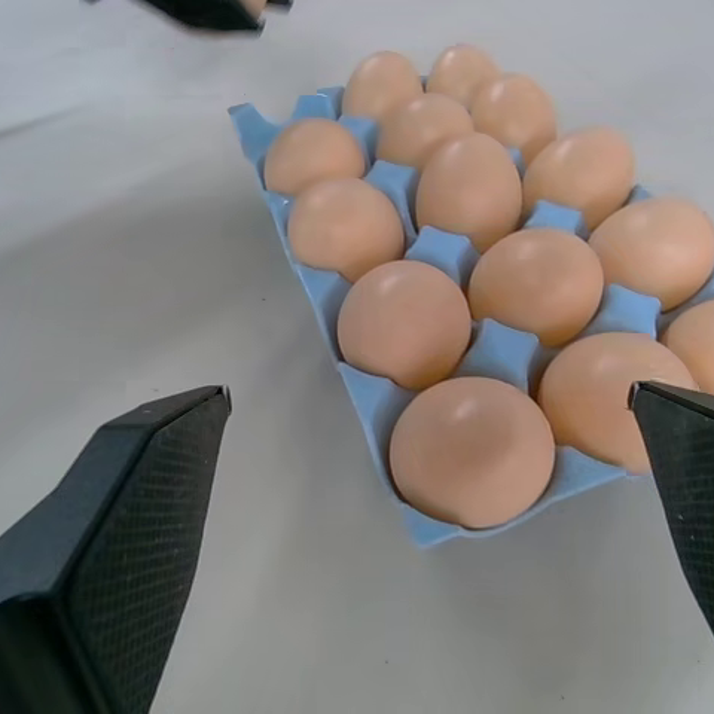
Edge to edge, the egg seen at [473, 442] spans four centimetres.
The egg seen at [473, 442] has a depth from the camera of fifteen centimetres.
